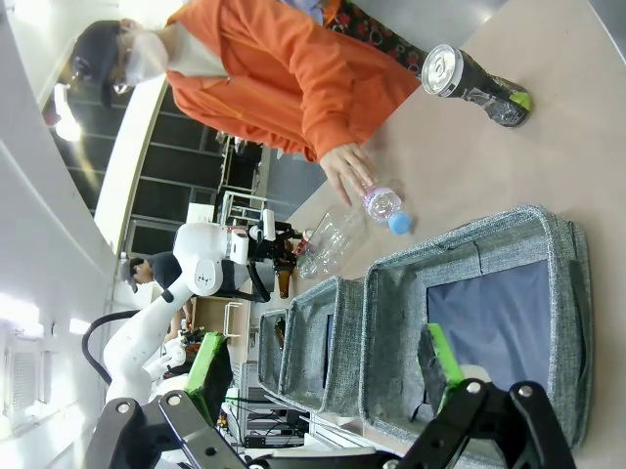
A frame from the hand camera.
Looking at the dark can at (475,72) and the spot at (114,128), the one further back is the spot at (114,128).
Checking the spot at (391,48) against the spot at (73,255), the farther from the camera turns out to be the spot at (73,255).
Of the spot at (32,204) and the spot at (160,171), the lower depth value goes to the spot at (32,204).
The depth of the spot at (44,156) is 241 cm.
